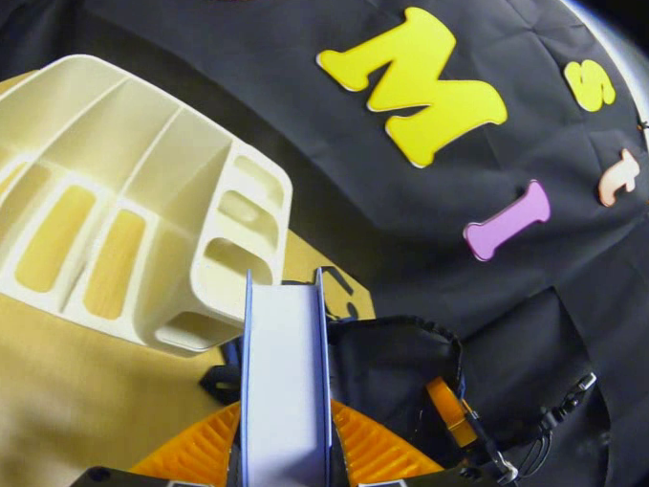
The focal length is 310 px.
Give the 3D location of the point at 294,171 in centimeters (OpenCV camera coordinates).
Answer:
(-5.9, -17.4, 62.5)

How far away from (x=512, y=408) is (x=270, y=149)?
1236 mm

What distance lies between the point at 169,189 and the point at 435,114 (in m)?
0.542

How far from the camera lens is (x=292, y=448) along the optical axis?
0.088 m

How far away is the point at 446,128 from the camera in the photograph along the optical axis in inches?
23.15

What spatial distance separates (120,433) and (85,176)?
0.377 m

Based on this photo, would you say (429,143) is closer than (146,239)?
No

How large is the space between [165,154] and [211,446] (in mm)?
369

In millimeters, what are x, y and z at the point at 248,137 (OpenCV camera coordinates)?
(-141, -242, 553)

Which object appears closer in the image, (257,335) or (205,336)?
(257,335)

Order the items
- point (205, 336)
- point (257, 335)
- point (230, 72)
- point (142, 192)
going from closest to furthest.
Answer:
point (257, 335) < point (205, 336) < point (142, 192) < point (230, 72)

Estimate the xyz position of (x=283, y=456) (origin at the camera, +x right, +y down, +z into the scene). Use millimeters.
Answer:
(-12, 89, 85)

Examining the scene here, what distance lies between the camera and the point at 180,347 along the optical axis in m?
0.289

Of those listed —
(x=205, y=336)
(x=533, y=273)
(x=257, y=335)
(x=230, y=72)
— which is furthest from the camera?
(x=533, y=273)

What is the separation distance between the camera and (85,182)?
1.056 feet

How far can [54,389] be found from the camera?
0.162m

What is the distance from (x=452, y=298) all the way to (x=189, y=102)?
34.14 inches

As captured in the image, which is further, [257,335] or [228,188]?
[228,188]

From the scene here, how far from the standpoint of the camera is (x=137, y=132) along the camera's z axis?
300 millimetres

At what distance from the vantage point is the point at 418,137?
0.601 metres

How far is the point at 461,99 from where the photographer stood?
21.34 inches

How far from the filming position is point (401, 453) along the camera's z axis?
0.079 meters

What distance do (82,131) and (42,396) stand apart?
0.347 meters
